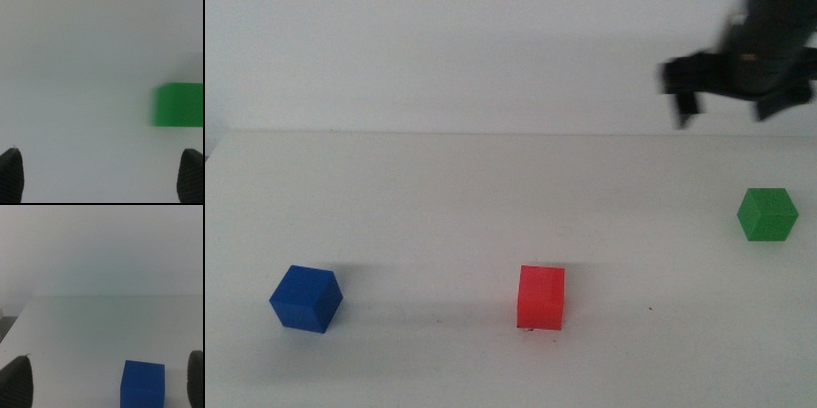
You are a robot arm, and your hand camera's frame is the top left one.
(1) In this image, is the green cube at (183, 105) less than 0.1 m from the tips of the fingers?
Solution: no
